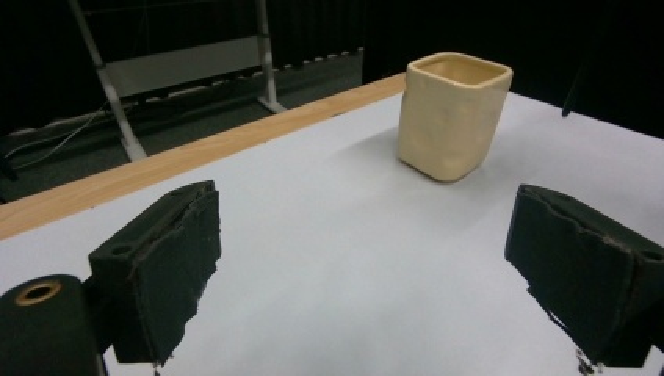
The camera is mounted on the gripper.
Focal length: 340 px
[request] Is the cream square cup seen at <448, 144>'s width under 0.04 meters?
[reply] No.
